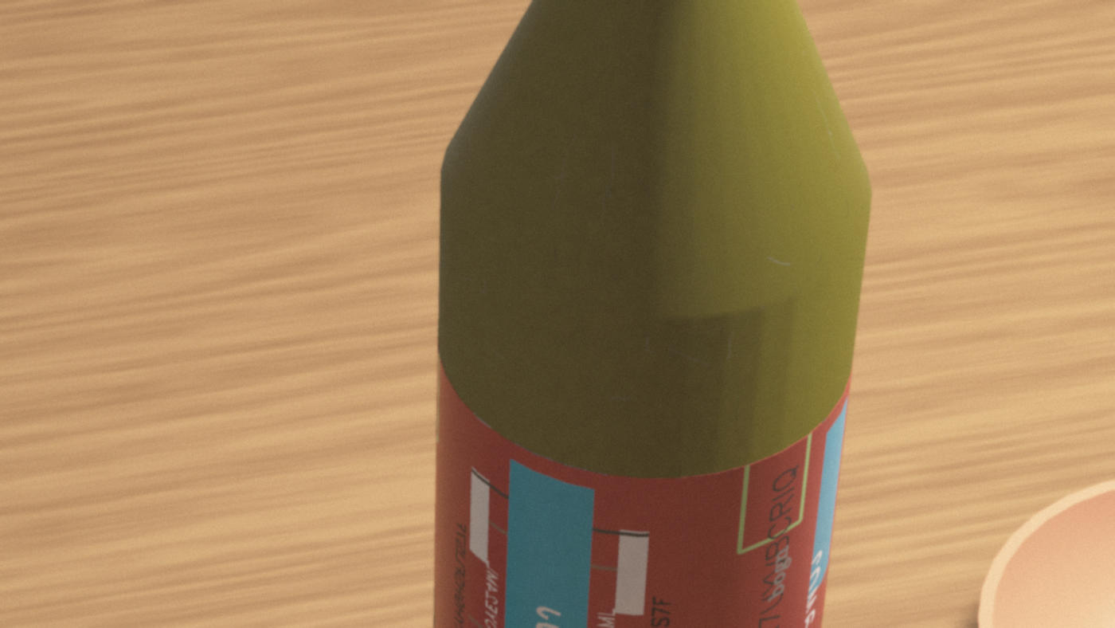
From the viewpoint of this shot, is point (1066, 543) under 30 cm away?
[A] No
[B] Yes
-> [A]
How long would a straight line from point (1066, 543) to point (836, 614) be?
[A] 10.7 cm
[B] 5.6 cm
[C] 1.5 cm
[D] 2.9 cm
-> [B]
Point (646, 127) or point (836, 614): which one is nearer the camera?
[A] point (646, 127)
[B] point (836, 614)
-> [A]
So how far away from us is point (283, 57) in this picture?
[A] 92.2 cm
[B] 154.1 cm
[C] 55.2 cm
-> [A]
